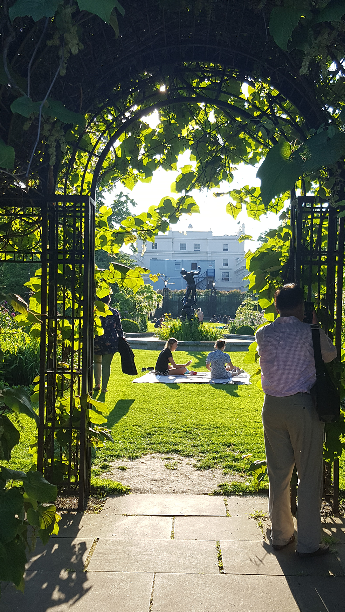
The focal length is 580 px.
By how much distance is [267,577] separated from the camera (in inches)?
138

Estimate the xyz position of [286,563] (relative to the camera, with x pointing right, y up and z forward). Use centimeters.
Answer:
(73, -166, 369)

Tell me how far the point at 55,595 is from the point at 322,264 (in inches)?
114

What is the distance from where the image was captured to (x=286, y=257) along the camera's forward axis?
4581 millimetres

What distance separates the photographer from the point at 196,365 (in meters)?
13.7

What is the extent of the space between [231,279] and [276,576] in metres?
59.6

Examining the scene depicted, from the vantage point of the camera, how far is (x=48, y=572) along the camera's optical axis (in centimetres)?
361

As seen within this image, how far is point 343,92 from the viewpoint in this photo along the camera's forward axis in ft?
11.8

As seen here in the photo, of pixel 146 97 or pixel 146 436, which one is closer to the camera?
pixel 146 97

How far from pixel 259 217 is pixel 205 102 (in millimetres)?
1527

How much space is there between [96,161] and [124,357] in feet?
14.7

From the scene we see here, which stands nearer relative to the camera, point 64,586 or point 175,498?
point 64,586

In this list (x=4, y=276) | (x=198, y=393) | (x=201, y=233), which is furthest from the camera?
(x=201, y=233)

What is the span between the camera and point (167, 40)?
3.95 meters

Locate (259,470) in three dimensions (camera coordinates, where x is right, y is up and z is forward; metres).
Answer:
(0.68, -1.28, 4.49)

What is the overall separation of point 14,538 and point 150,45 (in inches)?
126

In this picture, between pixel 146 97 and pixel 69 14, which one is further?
pixel 146 97

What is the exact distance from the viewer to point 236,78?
13.8 feet

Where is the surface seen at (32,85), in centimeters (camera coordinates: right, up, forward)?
(-81, 128, 340)

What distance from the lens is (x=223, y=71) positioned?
13.5ft

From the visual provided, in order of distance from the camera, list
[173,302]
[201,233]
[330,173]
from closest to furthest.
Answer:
[330,173], [173,302], [201,233]

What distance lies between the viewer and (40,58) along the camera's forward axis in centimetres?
289

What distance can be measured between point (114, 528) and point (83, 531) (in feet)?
0.74
